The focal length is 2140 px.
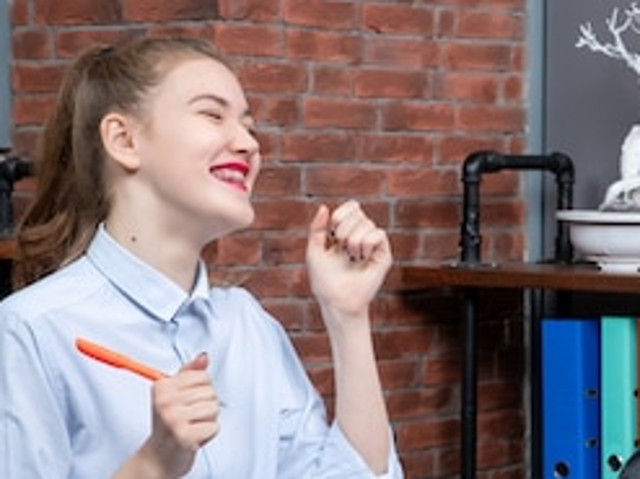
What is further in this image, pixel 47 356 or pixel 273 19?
pixel 273 19

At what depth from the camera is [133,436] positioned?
2.23 m

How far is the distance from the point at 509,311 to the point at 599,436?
0.53m

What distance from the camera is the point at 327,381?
149 inches

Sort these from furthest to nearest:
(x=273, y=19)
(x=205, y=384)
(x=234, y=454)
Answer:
(x=273, y=19) → (x=234, y=454) → (x=205, y=384)

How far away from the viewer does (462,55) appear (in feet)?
13.4

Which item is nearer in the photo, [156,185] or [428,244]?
[156,185]

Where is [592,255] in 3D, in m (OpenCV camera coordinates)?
(0.48, 0.03, 3.78)

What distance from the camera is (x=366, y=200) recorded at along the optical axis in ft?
12.7

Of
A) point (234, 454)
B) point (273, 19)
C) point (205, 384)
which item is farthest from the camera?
point (273, 19)

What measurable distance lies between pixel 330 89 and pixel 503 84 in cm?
52

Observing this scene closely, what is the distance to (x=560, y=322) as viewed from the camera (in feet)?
12.4

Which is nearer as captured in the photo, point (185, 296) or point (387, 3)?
point (185, 296)

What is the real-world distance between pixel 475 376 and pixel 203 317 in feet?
5.38

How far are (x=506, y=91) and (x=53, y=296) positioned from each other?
6.74 ft

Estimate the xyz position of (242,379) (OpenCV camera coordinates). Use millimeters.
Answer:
(-85, 154, 2367)

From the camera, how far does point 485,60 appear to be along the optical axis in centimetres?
414

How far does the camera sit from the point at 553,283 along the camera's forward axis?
3727 millimetres

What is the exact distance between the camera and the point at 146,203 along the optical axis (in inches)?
92.9

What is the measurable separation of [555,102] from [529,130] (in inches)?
3.0

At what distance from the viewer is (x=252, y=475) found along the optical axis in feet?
7.68

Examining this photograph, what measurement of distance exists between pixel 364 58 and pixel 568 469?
2.70ft

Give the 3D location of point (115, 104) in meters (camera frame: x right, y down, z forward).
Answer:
(-0.23, -0.15, 2.40)
